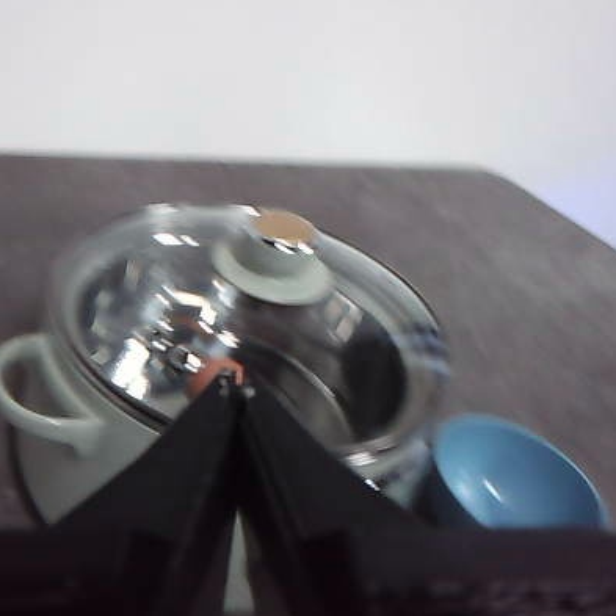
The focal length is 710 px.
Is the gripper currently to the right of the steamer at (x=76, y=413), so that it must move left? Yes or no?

Yes.

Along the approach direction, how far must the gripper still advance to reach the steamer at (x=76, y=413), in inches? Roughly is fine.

7 inches.

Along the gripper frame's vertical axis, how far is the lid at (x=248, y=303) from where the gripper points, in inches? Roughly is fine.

4 inches down.

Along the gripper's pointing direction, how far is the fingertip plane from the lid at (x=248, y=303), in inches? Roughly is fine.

10 inches.

